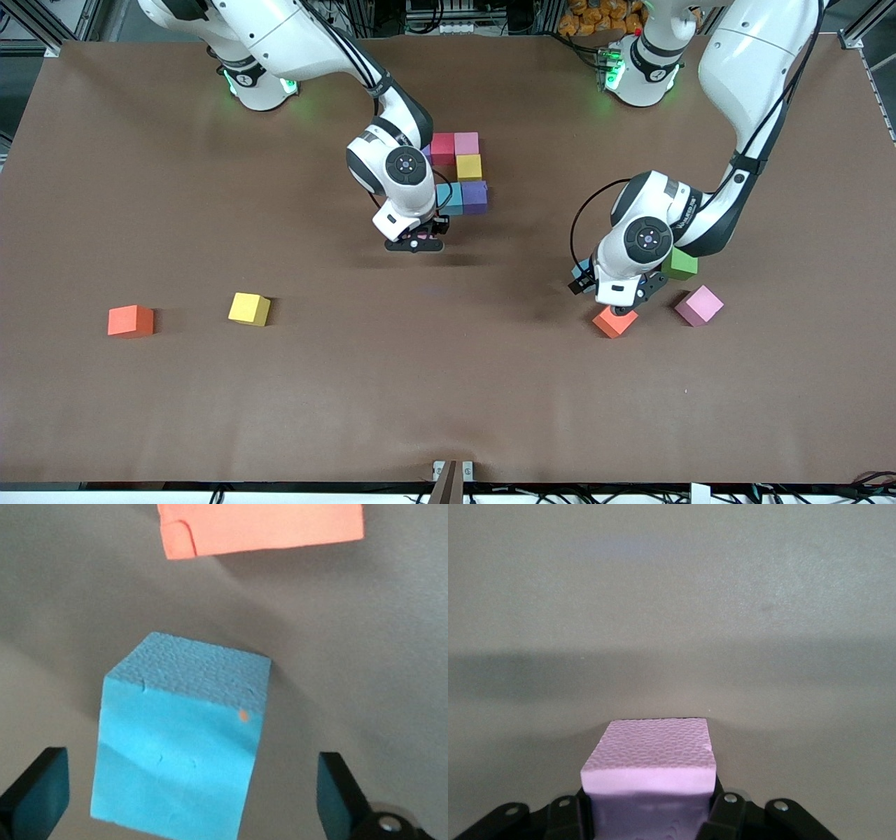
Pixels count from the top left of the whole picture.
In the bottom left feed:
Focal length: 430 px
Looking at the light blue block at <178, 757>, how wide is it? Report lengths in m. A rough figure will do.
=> 0.06 m
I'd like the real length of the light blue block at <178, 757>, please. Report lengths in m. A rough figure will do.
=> Looks like 0.08 m.
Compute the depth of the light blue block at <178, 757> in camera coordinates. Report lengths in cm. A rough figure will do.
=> Somewhere near 15 cm.
